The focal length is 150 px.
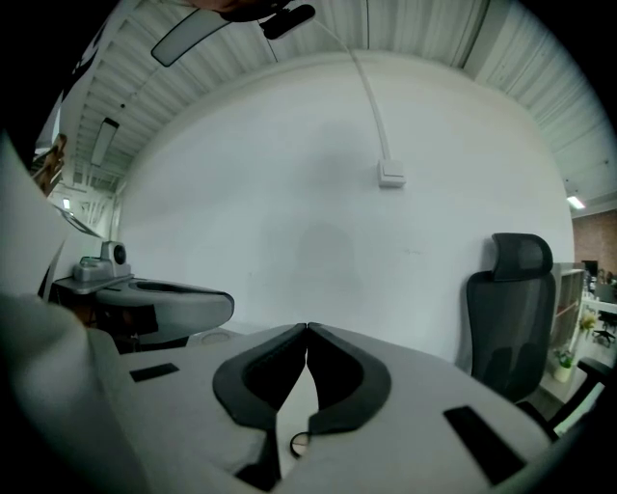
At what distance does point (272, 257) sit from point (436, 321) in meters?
0.661

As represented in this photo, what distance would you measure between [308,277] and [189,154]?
1.111 metres

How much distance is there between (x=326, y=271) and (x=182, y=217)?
33.28 inches

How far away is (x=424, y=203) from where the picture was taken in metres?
0.431

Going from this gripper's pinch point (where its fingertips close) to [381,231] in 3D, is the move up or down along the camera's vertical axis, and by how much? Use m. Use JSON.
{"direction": "up", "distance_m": 0.113}

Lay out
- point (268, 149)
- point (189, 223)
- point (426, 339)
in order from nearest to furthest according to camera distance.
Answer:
point (426, 339) → point (268, 149) → point (189, 223)

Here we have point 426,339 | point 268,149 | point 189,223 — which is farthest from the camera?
point 189,223

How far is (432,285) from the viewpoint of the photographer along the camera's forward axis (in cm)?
41.2

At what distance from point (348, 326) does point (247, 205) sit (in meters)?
0.612

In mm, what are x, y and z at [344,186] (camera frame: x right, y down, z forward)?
(130, -225, 495)

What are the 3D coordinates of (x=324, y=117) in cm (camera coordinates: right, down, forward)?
(7.2, -60.2, 53.0)

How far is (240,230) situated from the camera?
22.60 inches

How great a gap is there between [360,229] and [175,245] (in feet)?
3.177

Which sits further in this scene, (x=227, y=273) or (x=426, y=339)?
(x=227, y=273)

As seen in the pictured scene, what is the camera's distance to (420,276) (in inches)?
16.67

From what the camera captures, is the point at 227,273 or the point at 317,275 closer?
the point at 317,275

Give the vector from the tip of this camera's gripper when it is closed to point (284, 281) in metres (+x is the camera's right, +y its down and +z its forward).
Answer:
(-0.080, 0.065, 0.413)

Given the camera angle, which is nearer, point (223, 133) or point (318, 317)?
point (318, 317)

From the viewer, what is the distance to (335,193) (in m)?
0.500

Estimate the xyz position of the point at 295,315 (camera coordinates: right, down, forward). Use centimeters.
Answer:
(-4.8, 24.2, 50.4)

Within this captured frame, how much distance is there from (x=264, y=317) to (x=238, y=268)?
0.225 meters

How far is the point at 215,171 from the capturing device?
2.091 feet

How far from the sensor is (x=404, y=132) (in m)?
0.453

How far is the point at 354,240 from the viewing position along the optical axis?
0.478 m

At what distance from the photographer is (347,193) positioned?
1.611 feet

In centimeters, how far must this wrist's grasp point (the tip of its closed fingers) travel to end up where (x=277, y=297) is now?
44.9

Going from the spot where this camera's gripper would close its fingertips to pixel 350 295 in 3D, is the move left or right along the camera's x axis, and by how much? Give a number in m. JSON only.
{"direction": "right", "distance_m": 0.148}
